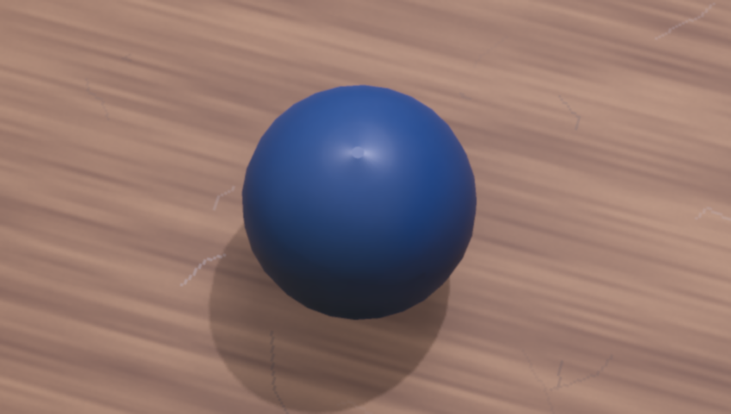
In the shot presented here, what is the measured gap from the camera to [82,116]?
0.634m

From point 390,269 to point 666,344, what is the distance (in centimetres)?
8.1

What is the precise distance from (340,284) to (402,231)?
20mm

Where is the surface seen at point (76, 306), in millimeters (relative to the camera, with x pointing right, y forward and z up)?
(-72, 613, -25)

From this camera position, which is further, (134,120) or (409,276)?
(134,120)

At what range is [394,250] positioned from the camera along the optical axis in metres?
0.568

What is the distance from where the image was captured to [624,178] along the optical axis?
0.626m

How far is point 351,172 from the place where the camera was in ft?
1.854

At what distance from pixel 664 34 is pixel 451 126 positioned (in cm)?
6.2

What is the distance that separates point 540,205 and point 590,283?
24 mm

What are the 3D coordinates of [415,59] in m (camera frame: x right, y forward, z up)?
(0.013, 0.640, 0.039)

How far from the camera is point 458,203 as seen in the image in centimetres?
57.6

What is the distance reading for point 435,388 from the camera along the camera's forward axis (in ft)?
1.979

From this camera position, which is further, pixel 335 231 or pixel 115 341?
pixel 115 341

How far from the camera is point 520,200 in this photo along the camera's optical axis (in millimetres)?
623

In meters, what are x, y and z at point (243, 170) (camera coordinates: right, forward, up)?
(-0.031, 0.628, 0.009)

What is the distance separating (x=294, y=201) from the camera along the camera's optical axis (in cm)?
56.9

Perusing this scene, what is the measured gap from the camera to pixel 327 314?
23.20 inches

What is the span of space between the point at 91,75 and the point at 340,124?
0.096 metres

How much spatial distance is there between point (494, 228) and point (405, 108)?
0.056 meters
